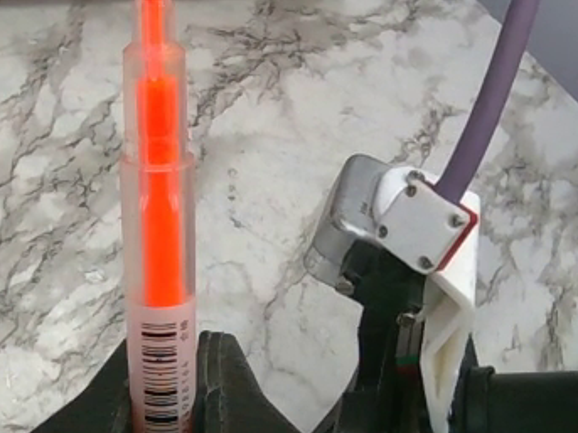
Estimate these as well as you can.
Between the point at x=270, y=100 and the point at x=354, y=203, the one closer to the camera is the point at x=354, y=203.
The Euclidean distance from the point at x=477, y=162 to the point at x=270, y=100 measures 33.2 cm.
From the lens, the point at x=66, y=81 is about 43.0 cm away.
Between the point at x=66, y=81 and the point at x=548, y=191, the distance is 39.5 cm.
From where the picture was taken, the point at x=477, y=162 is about 19.1 cm away.
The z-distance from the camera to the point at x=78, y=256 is 37.9 cm.
